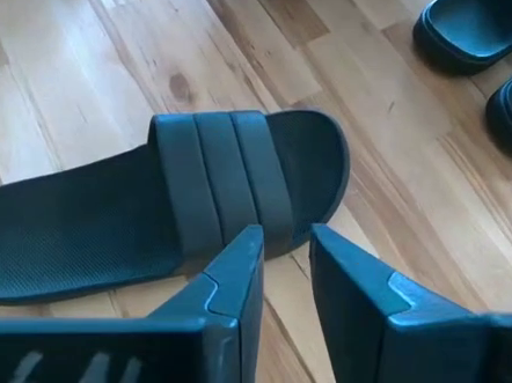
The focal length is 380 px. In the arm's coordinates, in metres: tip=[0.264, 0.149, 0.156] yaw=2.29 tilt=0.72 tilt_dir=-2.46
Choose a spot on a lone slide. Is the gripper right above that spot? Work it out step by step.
Lone slide: at (145, 203)
Spot straight below the gripper: (262, 287)
Offset right in the image: about -0.080 m
Offset up in the image: about 0.051 m
Image right, in the arm's axes = (cos(yaw), sin(yaw)) = (cos(2.29), sin(2.29)) = (-0.659, 0.752)
Image up, in the arm's axes = (-sin(yaw), cos(yaw)) = (-0.752, -0.659)
Move = offset right * image right + offset up * image up = -0.080 * (-0.659, 0.752) + 0.051 * (-0.752, -0.659) = (0.014, -0.094) m
New position = tip + move = (0.264, 0.149) + (0.014, -0.094) = (0.278, 0.055) m
Length of the move = sqrt(0.014^2 + (-0.094)^2) = 0.095 m
Lined up (within 0.02 m)? 0.095 >= 0.02, so no
